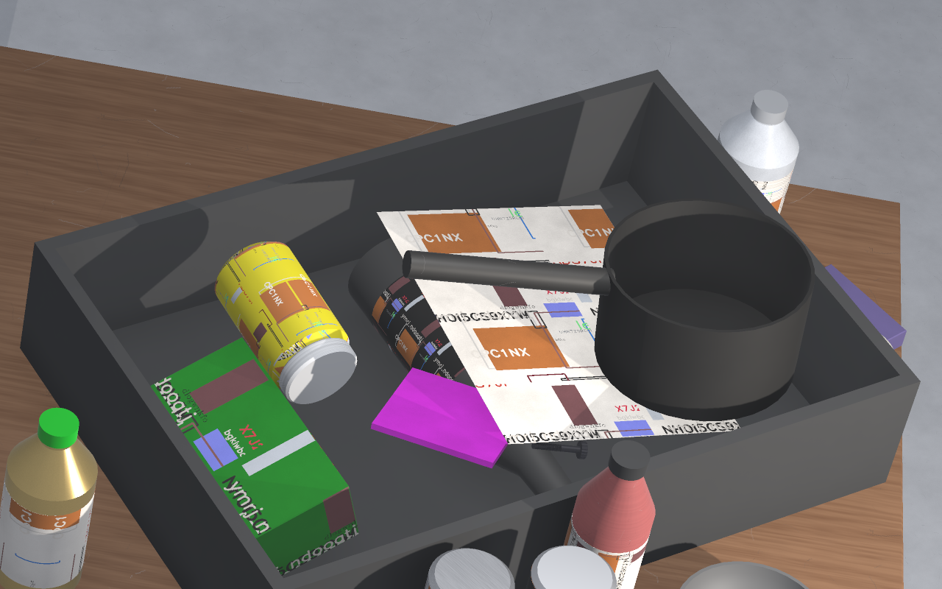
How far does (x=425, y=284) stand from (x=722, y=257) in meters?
0.247

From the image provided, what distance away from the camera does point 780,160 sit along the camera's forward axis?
3.605 meters

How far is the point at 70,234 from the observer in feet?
11.078

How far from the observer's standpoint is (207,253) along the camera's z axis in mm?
3470

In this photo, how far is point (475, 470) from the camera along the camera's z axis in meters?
3.431

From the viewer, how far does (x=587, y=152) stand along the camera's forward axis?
365.3 centimetres

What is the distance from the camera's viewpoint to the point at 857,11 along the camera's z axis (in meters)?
5.202

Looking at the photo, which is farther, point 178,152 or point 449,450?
point 178,152

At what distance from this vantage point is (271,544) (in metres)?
3.264

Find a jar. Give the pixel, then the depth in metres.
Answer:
[285,322], 3.324 metres

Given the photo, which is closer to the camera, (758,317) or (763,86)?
(758,317)

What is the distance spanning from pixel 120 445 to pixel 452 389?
0.271 metres

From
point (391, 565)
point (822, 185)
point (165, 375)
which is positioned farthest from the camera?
point (822, 185)

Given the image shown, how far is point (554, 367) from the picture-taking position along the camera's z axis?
3411mm

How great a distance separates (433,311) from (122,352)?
0.913 ft

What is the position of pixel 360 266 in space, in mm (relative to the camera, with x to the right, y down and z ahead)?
(-91, -23, 3494)

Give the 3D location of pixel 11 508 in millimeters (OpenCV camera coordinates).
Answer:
(-347, 162, 3201)

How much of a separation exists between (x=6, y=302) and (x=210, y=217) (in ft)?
0.618
